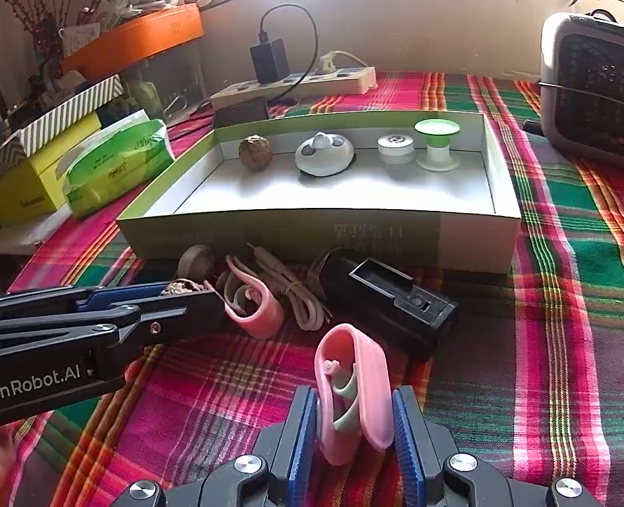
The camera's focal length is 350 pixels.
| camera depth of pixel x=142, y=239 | 9in. |
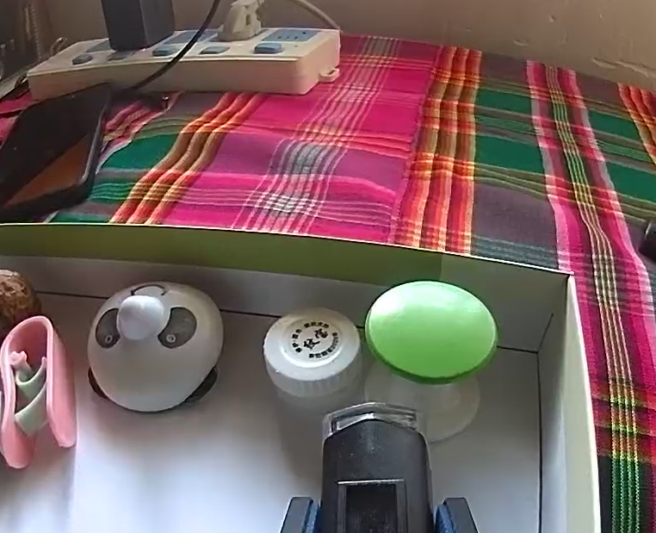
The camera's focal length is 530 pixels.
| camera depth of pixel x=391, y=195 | 9in. |
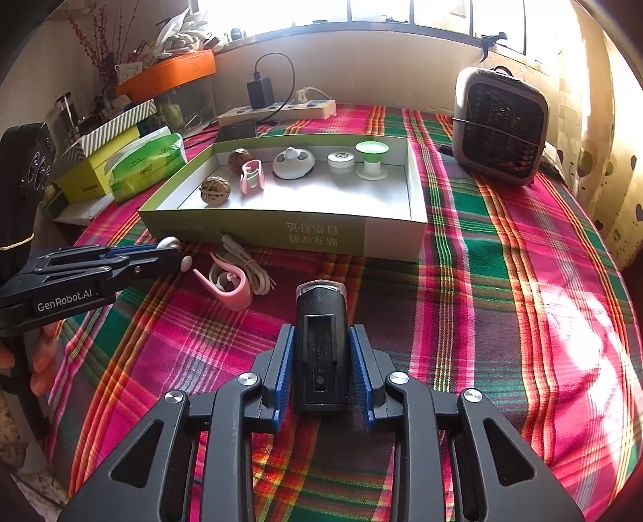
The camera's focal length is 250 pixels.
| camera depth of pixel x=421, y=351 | 5in. |
